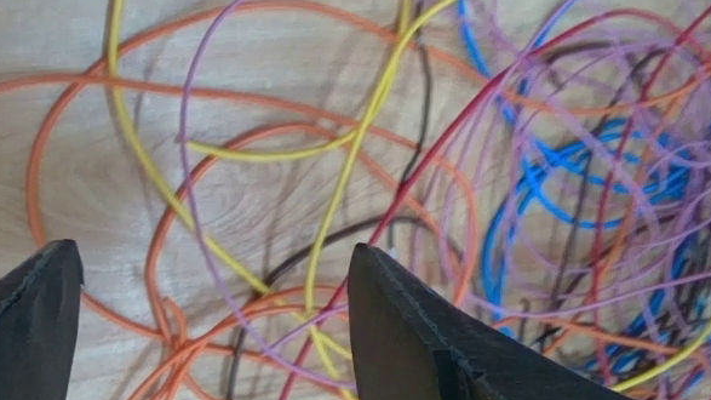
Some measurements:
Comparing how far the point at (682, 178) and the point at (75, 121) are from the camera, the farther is the point at (682, 178).
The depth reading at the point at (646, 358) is 30.2 cm.
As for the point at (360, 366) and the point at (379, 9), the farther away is the point at (379, 9).
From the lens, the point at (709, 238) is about 30.6 cm away.
